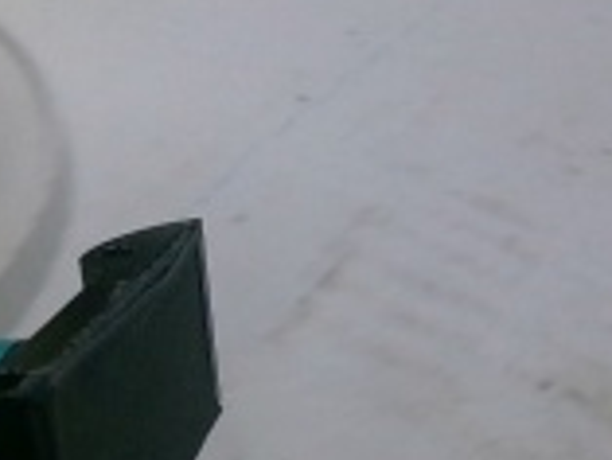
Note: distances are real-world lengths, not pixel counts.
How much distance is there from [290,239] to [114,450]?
129 millimetres

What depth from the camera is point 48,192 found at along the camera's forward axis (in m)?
0.200

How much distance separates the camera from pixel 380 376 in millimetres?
180

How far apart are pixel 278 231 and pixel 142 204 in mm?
33

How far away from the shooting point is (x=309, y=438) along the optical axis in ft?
0.555

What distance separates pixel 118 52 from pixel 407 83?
0.270 feet

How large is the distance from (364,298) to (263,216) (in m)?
0.035

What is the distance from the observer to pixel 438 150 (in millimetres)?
231

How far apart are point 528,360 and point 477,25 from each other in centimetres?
13.4

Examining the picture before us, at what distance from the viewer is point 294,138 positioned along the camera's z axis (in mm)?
232

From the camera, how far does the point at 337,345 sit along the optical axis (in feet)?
0.606

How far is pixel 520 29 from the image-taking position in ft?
0.905

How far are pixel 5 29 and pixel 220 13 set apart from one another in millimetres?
60

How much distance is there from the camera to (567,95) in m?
0.251

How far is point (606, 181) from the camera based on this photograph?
22.6 cm

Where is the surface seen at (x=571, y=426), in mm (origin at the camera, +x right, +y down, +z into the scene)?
(56, 42, 171)

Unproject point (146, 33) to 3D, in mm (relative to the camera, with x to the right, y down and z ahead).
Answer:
(-45, -57, 261)

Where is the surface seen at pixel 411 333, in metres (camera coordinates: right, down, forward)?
(0.024, 0.023, 0.187)
